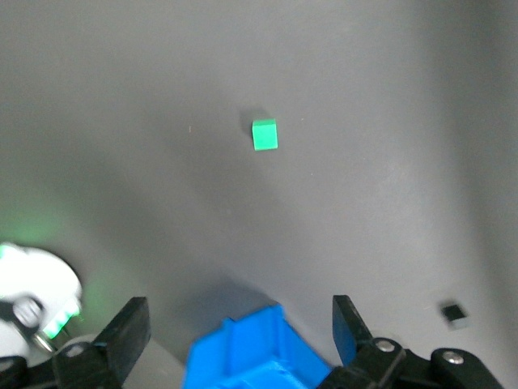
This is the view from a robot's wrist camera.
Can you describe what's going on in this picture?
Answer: A camera looks down past black gripper parts onto a plain grey surface. A small green block sits near the upper middle, a bright blue plastic-looking object is at the bottom, and a small dark block lies off to the right. At the left edge there is a rounded white object with a green glow.
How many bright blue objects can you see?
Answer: Just one.
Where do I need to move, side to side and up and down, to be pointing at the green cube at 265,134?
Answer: right by 1.6 centimeters, then up by 13.1 centimeters
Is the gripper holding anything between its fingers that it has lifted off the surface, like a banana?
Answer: No, there is no banana in the gripper.
